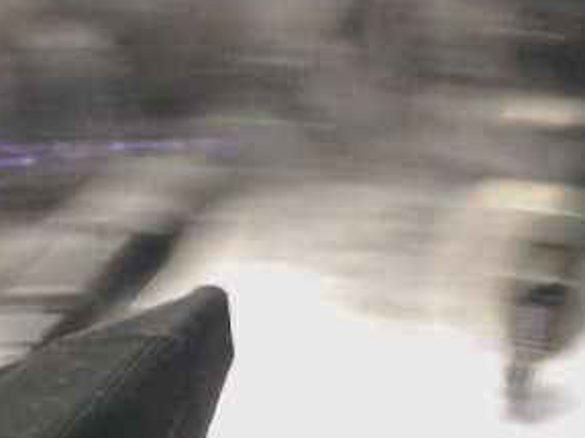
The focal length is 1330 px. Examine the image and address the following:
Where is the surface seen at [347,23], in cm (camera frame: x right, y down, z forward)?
(0.8, -2.9, 19.9)

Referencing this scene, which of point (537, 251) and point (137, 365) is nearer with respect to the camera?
point (137, 365)

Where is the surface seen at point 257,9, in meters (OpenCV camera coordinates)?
(-0.005, -0.032, 0.202)

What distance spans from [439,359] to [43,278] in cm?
6.6

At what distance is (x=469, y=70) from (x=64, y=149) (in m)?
0.068

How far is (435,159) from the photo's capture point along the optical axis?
0.204 meters

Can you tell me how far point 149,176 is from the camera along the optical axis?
0.714 feet

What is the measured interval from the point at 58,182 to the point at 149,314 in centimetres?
8.9

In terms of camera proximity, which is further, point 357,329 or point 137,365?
point 357,329

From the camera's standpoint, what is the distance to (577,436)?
215mm

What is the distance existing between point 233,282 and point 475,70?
0.055 meters

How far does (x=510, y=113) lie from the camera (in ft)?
0.648

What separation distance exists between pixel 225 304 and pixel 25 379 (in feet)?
0.134

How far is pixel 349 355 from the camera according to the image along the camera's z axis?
22.1 centimetres

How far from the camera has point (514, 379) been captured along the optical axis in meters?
0.214

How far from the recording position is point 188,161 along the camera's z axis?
0.215 meters

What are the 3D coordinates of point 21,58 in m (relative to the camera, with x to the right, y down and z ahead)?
(-0.043, -0.025, 0.216)

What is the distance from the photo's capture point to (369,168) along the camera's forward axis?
0.679 ft

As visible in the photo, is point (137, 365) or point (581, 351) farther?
point (581, 351)

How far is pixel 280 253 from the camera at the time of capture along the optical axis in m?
0.217

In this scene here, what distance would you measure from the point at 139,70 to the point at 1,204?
0.118ft
